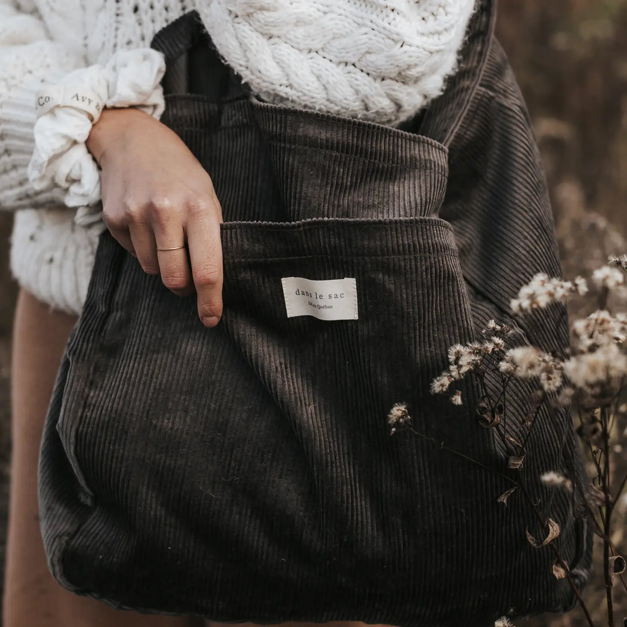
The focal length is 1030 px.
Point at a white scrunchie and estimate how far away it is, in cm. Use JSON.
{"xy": [80, 116], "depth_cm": 70.2}
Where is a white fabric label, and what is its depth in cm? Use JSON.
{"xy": [320, 298], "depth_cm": 66.0}
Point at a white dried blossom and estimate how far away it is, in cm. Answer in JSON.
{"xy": [542, 292], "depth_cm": 59.0}
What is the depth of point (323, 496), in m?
0.665
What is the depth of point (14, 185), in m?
0.754
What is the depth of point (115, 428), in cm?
67.3
